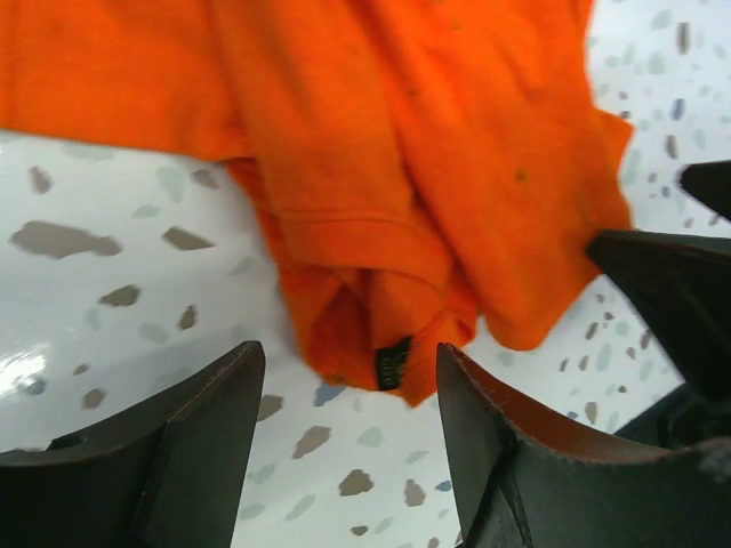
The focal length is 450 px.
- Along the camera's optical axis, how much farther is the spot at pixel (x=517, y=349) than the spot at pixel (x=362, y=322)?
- 0.03 meters
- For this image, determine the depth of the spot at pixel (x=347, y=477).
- 0.23 meters
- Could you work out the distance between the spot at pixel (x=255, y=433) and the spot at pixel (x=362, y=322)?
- 0.07 meters
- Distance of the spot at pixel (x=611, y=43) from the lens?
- 0.26 meters
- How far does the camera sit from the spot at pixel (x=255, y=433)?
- 0.20 meters
